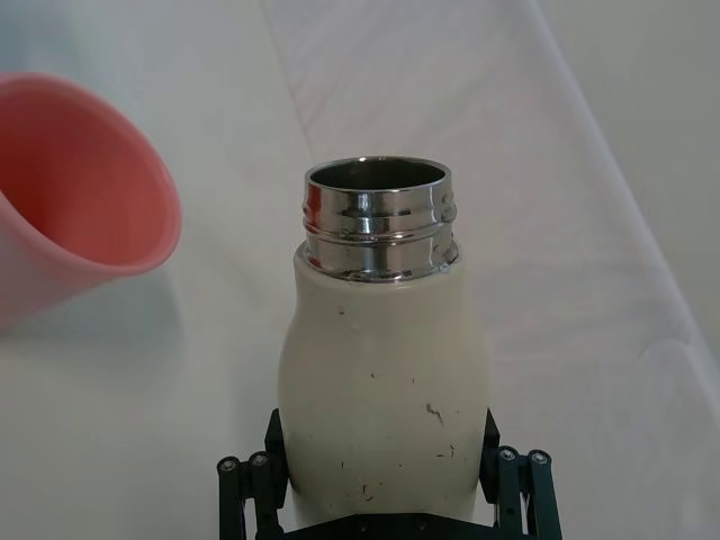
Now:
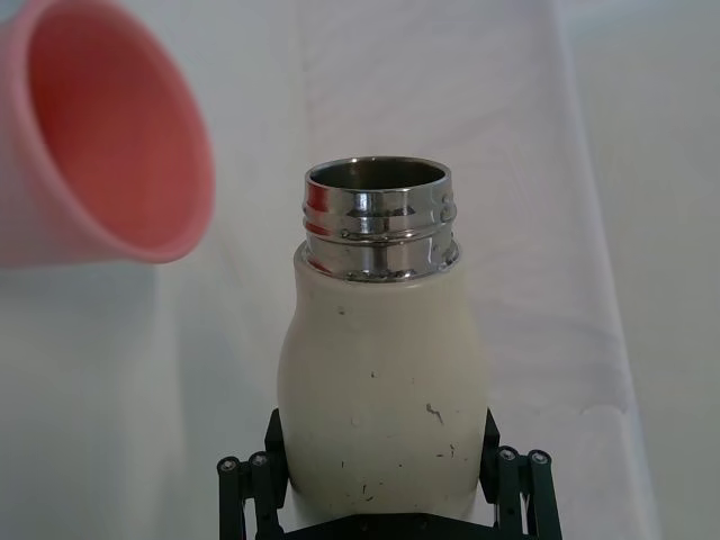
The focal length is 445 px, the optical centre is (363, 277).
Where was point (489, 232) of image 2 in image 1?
[502, 196]
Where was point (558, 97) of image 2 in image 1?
[538, 46]
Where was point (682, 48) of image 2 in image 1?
out of view
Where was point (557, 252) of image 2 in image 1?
[575, 198]
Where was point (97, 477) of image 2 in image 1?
[156, 482]
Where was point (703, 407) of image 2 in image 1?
out of view
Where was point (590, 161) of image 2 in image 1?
[586, 99]
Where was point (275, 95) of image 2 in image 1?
[267, 123]
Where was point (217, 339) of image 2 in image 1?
[251, 351]
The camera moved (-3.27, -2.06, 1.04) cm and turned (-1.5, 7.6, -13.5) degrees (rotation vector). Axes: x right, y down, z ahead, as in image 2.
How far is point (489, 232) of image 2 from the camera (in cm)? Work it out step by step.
In image 1: (502, 196)
Lens distortion: small
Without the rotation = (502, 196) rotated by (1.5, -7.6, 13.5) degrees = (456, 214)
Parallax in x = 456 - 489 = -33 px
Pixels from centre = 456 - 363 = 93 px
Depth = (focal length * move right - pixels from centre * move ahead) / parallax = (445 * (-3.27) - 93 * 1.04) / (-33) = (-1455.15 - 96.72) / (-33) = -1551.87 / (-33) = 47.0 cm
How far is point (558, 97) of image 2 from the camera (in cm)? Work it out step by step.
In image 1: (538, 46)
Lens distortion: small
Without the rotation = (538, 46) rotated by (1.5, -7.6, 13.5) degrees = (523, 82)
Parallax in x = 523 - 558 = -35 px
Pixels from centre = 523 - 363 = 160 px
Depth = (focal length * move right - pixels from centre * move ahead) / parallax = (445 * (-3.27) - 160 * 1.04) / (-35) = (-1455.15 - 166.4) / (-35) = -1621.55 / (-35) = 46.3 cm
